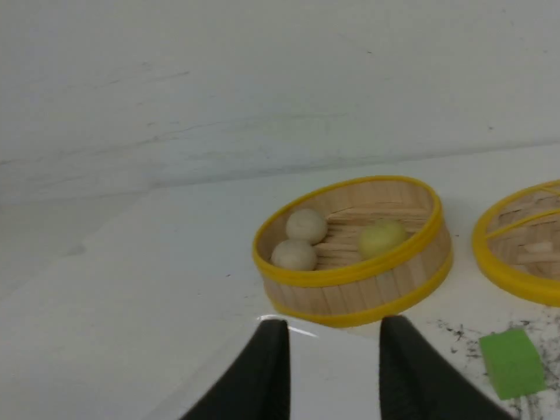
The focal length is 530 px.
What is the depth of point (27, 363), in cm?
65.0
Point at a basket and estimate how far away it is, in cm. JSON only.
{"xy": [356, 290], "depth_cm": 50.8}
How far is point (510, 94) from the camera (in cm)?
75.1
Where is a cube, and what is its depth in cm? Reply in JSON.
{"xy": [511, 357], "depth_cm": 38.7}
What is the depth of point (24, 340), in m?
0.706
